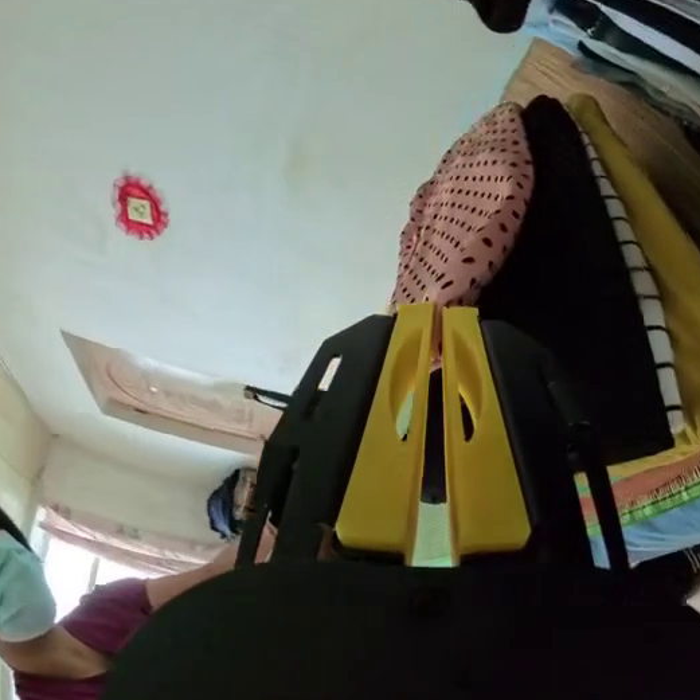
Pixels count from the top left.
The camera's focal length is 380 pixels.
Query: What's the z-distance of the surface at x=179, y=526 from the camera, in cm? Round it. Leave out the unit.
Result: 349
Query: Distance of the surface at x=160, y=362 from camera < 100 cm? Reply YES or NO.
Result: NO
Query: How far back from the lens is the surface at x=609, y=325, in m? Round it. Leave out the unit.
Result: 0.20
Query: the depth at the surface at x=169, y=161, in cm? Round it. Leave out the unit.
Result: 107
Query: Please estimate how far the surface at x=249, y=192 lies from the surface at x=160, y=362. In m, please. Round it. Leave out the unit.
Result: 1.33
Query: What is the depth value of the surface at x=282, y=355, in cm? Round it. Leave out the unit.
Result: 183
